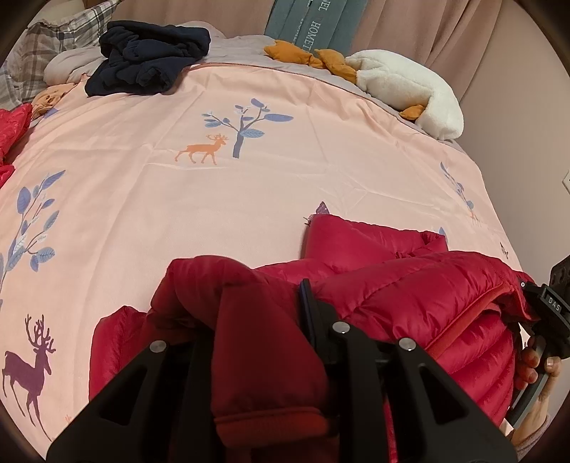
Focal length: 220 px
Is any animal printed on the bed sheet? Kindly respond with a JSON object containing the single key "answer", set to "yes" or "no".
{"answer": "yes"}
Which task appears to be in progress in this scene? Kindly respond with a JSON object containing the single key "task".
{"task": "handling or folding a red padded garment on a bed"}
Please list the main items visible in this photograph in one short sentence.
The photograph shows a red padded garment, a folded dark navy item, a white and orange plush toy, a patterned bed sheet and black gripper parts.
Would the red puffer jacket located at <410, 296> be more than 0.05 m from the camera in this shot?
yes
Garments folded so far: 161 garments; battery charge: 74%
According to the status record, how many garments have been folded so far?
161 garments
